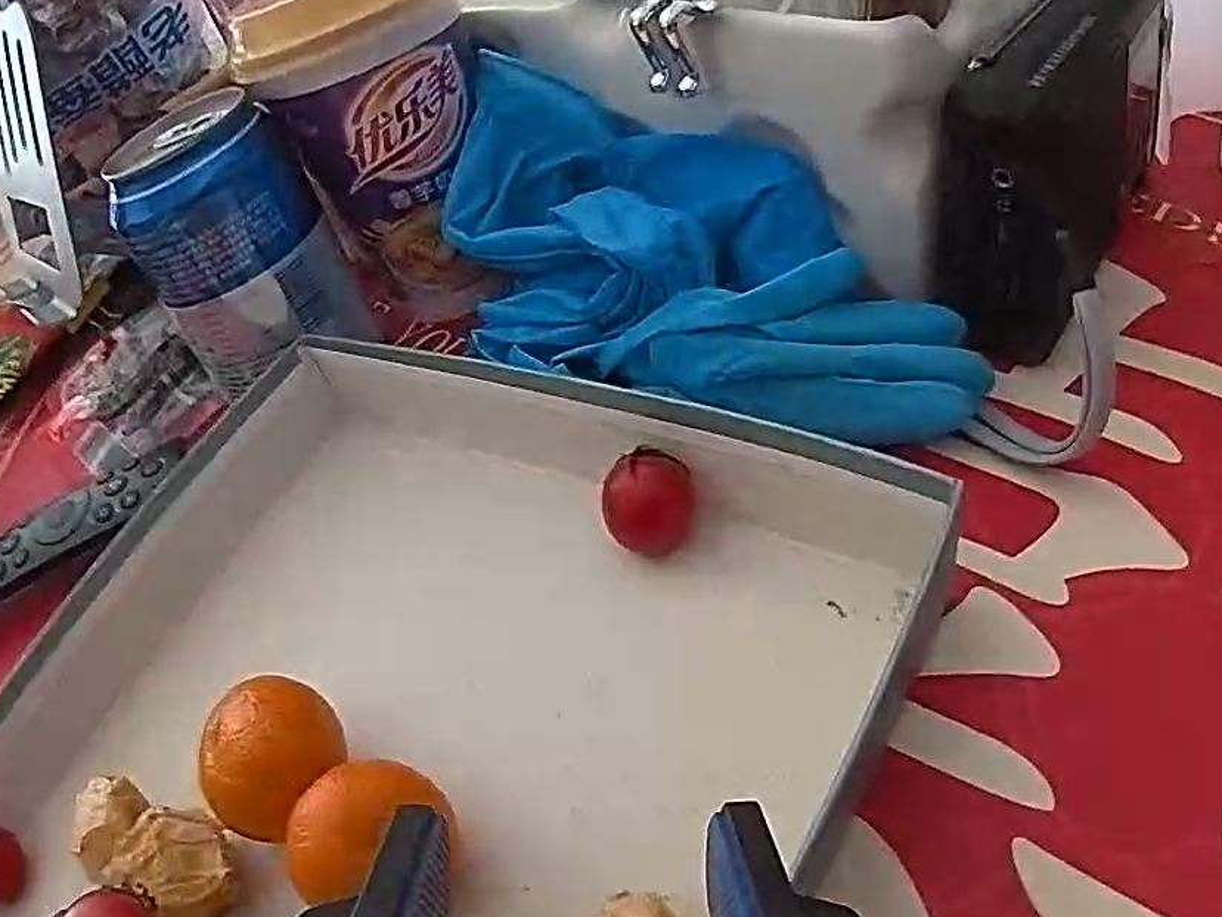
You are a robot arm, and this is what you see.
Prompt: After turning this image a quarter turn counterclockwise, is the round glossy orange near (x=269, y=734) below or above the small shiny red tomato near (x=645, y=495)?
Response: below

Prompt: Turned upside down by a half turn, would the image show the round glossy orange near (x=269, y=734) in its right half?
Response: yes

